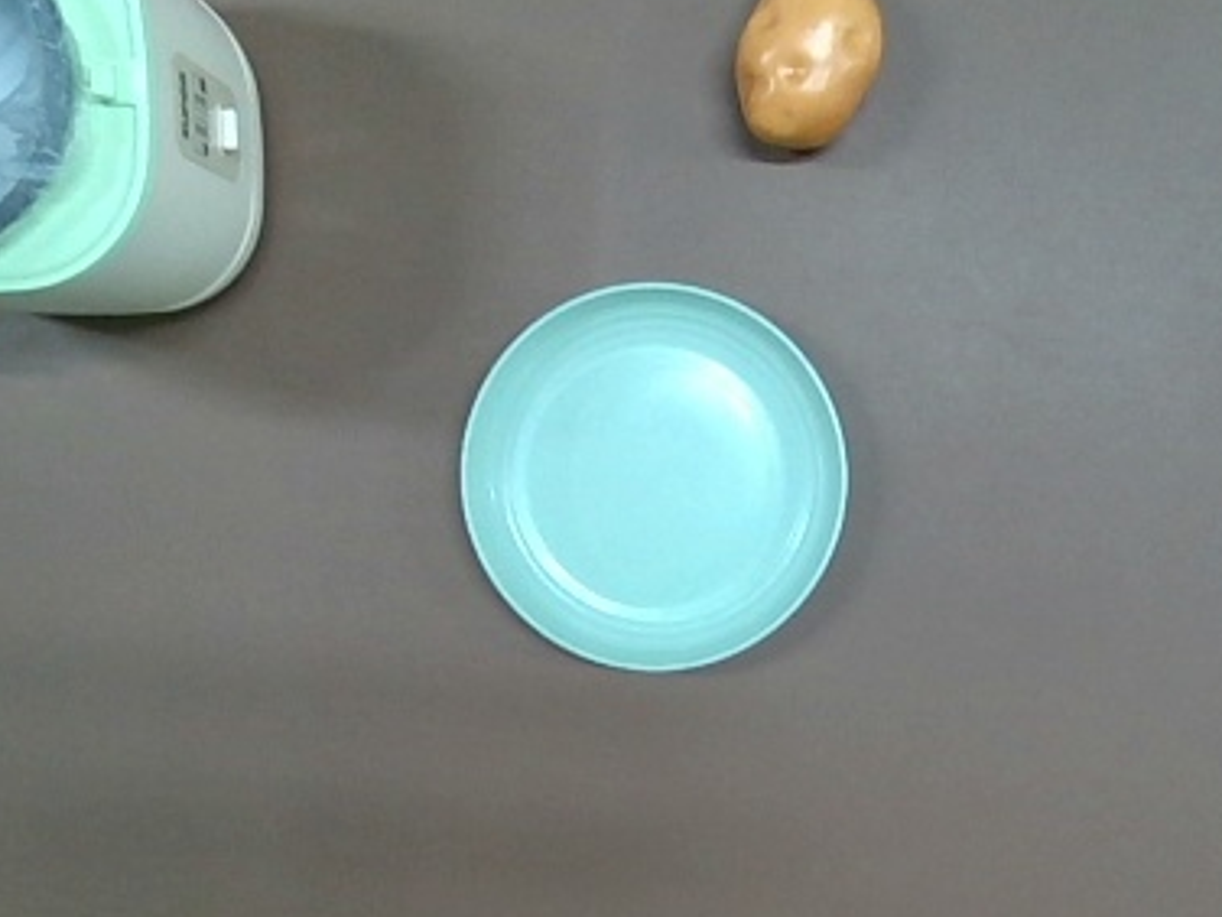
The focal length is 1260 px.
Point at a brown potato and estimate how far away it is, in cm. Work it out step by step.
Position in the image: (810, 34)
Endpoints: (748, 19), (873, 82)
Apparent size = √((873 − 748)² + (82 − 19)²) = 140 px
Physical size ≈ 6.6 cm
Depth = focal length × physical size ÷ apparent size = 1260 × 6.6 ÷ 140 = 59.4 cm
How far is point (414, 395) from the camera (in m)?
0.658
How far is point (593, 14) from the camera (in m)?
0.633
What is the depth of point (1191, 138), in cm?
64.0
